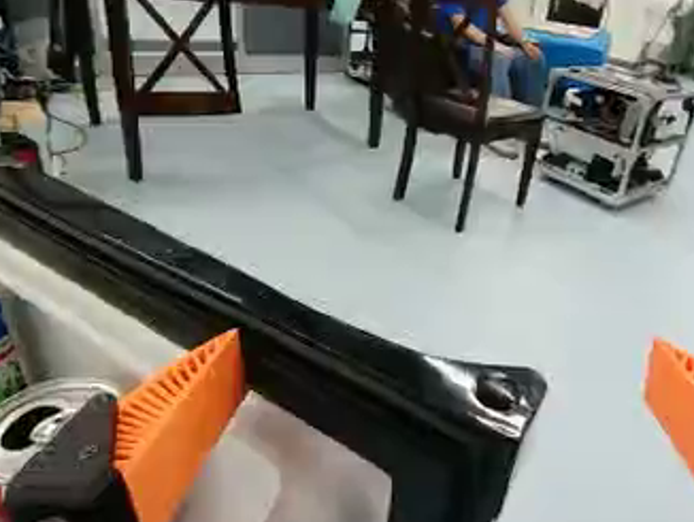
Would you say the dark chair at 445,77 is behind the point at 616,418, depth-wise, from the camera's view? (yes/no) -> Yes.
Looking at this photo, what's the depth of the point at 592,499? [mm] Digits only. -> 962
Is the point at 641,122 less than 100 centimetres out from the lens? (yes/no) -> No.
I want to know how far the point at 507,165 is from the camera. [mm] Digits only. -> 2629
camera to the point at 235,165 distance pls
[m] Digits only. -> 2.333
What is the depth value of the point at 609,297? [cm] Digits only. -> 159.5
